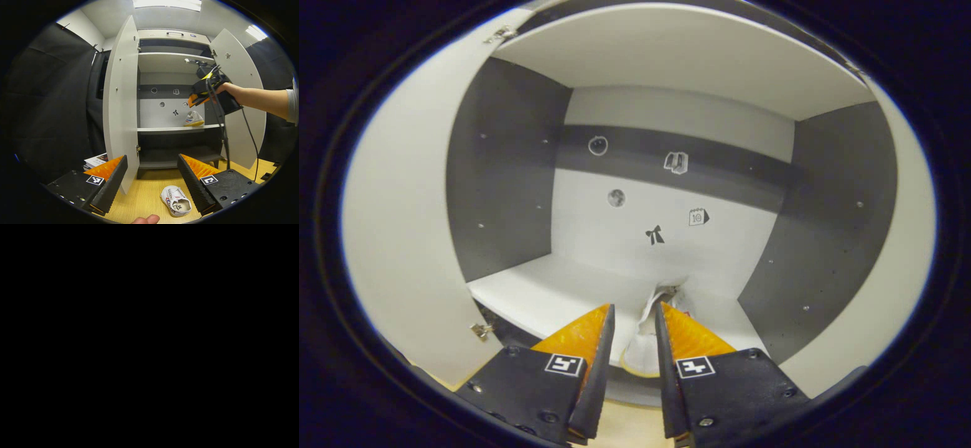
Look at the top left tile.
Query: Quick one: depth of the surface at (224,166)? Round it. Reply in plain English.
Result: Estimated at 39cm.
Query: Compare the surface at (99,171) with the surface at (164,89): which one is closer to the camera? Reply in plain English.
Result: The surface at (99,171) is nearer.
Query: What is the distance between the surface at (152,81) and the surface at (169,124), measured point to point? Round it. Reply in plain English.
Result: Just about 37cm.
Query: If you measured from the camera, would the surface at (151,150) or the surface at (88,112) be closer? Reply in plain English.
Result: The surface at (151,150), it seems.
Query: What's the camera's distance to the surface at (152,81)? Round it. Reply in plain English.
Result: About 67cm from the camera.
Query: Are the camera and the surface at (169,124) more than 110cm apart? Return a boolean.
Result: False
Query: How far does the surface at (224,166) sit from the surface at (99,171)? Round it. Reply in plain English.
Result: Estimated: 68cm.
